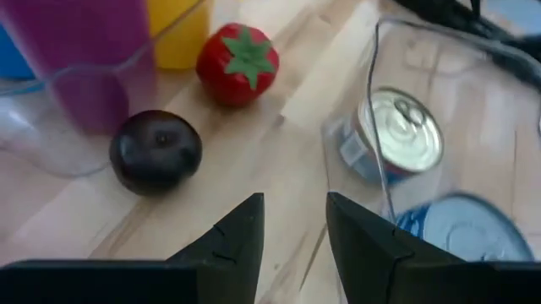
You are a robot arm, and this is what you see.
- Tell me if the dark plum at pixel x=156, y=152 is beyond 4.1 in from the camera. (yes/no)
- Yes.
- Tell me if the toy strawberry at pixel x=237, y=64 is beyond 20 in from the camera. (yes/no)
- No.
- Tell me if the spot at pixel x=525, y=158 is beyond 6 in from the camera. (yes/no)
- Yes.
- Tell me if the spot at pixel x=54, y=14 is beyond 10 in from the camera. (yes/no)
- No.
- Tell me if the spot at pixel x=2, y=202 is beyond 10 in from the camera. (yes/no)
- No.
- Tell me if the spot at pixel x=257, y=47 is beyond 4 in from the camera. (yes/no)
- Yes.
